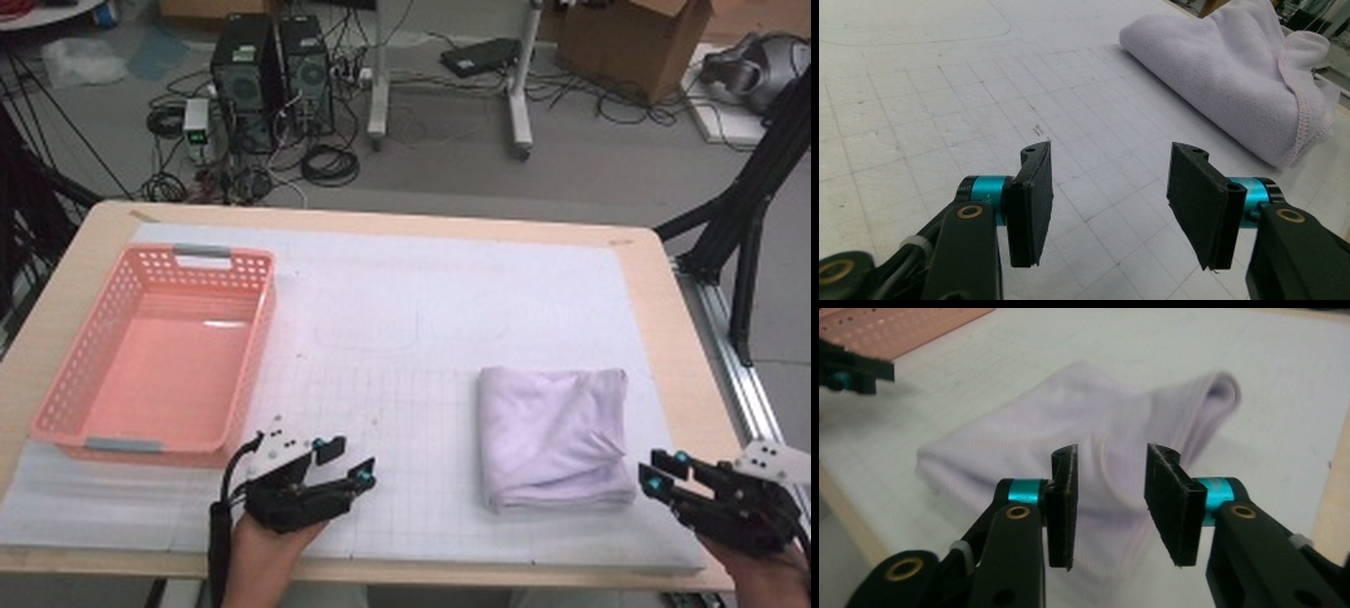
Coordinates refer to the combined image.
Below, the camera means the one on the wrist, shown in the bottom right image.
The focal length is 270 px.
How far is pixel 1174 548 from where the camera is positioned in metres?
0.080

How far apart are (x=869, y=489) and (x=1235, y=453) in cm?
32.0

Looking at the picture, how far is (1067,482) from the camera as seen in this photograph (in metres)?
0.077

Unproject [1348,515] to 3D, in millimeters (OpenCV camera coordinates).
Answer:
(176, 38, 181)

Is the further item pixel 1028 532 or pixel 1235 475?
pixel 1235 475

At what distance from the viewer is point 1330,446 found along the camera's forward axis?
0.709 feet

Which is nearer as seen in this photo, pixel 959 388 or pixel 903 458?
pixel 903 458

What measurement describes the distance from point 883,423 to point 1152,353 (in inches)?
13.00

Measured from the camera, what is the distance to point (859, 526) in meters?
0.220

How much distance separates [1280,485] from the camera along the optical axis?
19.8 centimetres

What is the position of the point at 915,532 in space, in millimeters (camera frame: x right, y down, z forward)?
(-131, 58, 209)

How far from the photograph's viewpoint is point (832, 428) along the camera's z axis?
1.037 feet

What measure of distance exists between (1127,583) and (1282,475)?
14.4 cm

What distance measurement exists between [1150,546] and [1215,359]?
0.243 m

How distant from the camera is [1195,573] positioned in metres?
0.166

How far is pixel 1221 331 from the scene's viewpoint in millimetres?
356

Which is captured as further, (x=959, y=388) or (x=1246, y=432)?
(x=959, y=388)
